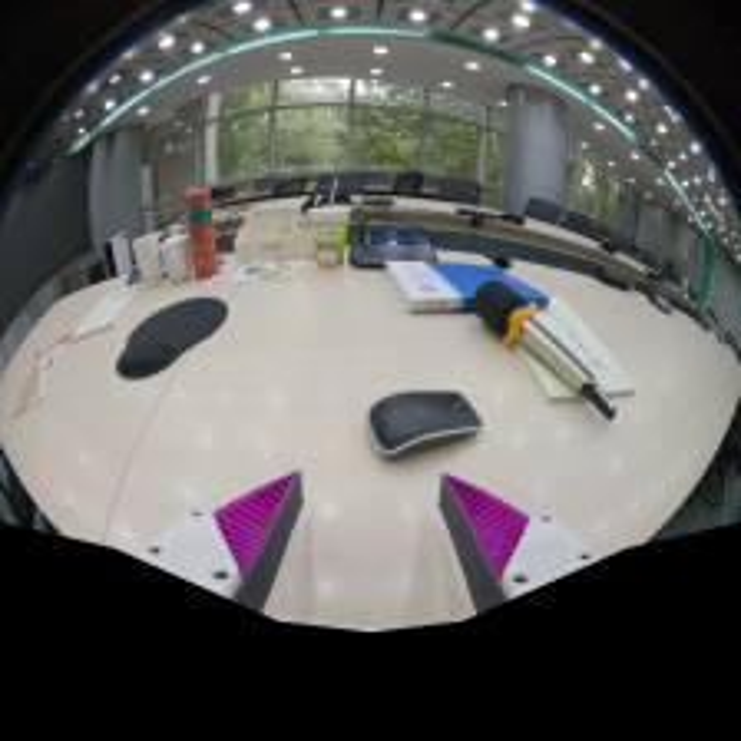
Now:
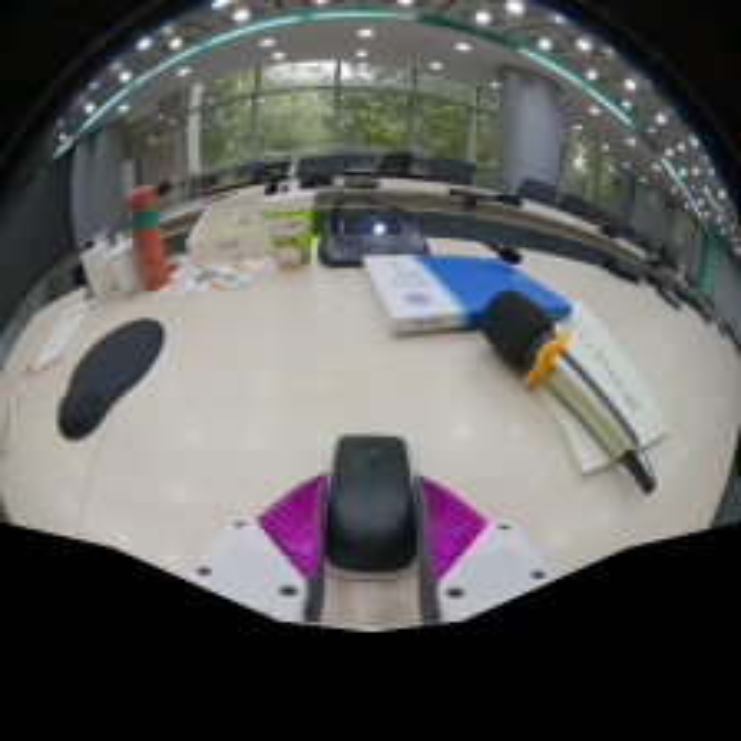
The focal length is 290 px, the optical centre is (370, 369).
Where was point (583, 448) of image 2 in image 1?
[550, 384]
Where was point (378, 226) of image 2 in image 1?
[397, 238]
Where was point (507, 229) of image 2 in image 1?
[508, 246]
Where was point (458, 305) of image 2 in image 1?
[457, 293]
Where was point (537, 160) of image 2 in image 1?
[543, 179]
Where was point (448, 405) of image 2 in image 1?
[449, 353]
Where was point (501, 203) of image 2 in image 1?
[504, 222]
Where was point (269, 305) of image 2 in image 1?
[315, 292]
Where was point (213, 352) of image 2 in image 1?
[275, 318]
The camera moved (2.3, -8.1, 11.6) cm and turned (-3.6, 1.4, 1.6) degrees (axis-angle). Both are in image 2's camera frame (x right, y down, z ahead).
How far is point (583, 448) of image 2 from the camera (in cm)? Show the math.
In image 1: (550, 384)
Lens distortion: too large to triangulate
Estimated depth ≈ 20.9 cm
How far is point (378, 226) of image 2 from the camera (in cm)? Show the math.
In image 1: (397, 238)
Lens distortion: too large to triangulate
Estimated depth ≈ 51.6 cm
